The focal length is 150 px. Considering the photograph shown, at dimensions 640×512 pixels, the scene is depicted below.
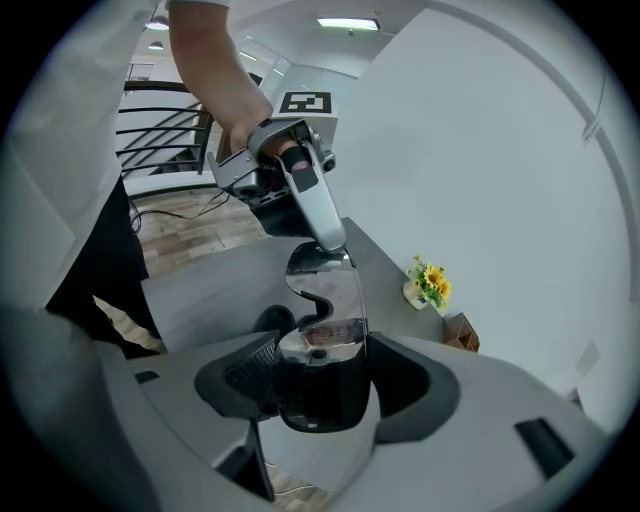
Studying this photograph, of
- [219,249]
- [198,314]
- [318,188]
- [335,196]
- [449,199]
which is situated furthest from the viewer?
[219,249]

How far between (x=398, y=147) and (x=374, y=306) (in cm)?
66.9

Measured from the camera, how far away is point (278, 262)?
0.35m

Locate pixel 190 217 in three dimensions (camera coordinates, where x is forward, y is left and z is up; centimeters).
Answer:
(106.8, 119.0, 36.3)

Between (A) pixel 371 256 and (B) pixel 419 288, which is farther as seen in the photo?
(A) pixel 371 256

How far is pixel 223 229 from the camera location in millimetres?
1196

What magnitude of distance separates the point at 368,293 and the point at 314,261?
378 millimetres

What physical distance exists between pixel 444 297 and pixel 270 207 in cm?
62.3

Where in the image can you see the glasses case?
(272, 321)

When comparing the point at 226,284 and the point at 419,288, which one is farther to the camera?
the point at 419,288

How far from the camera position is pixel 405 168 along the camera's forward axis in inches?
22.02

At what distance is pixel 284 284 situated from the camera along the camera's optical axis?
0.32 metres

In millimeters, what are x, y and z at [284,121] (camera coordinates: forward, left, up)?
(109, 36, 126)

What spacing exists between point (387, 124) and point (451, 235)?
1.880ft

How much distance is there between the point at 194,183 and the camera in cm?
124.9

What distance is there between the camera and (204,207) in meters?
1.22

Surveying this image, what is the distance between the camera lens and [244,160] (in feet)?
0.42

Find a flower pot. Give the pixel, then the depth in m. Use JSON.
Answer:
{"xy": [426, 285], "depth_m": 0.489}

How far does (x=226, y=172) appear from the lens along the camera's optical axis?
0.13m

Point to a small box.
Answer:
[460, 332]
